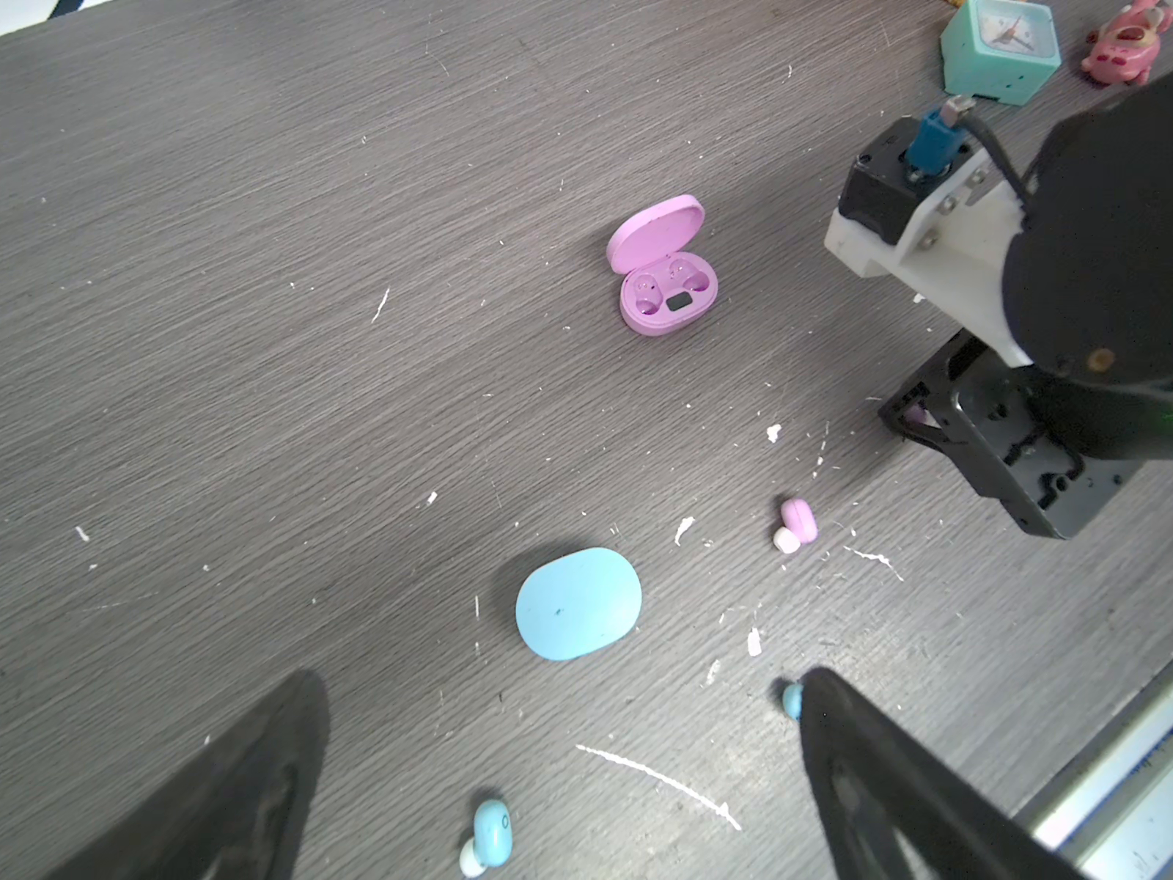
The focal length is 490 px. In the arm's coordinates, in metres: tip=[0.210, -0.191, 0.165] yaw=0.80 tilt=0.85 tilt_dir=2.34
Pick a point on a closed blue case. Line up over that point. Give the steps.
Closed blue case: at (578, 603)
Where the gripper would land: (544, 661)
Offset right in the image ≈ 0.014 m
Offset up in the image ≈ 0.024 m
Image right, in the arm's axes = (cos(yaw), sin(yaw)) = (cos(0.80), sin(0.80)) = (0.697, 0.717)
Image up, in the arm's axes = (-sin(yaw), cos(yaw)) = (-0.717, 0.697)
Move = offset right × image right + offset up × image up = 0.014 × (0.697, 0.717) + 0.024 × (-0.717, 0.697) = (-0.007, 0.027) m
New position = tip + move = (0.210, -0.191) + (-0.007, 0.027) = (0.203, -0.164) m
Length of the move = √((-0.007)² + 0.027²) = 0.028 m
Lined up before moving (within 0.02 m)? 0.028 ≥ 0.02, so no
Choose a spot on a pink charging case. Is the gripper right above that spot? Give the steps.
Pink charging case: at (666, 291)
Where the gripper would land: (544, 661)
Offset right in the image ≈ 0.069 m
Offset up in the image ≈ 0.183 m
Image right, in the arm's axes = (cos(yaw), sin(yaw)) = (cos(0.80), sin(0.80)) = (0.697, 0.717)
Image up, in the arm's axes = (-sin(yaw), cos(yaw)) = (-0.717, 0.697)
Move = offset right × image right + offset up × image up = 0.069 × (0.697, 0.717) + 0.183 × (-0.717, 0.697) = (-0.083, 0.177) m
New position = tip + move = (0.210, -0.191) + (-0.083, 0.177) = (0.127, -0.014) m
Length of the move = √((-0.083)² + 0.177²) = 0.195 m
Lined up (within 0.02 m)? 0.195 ≥ 0.02, so no
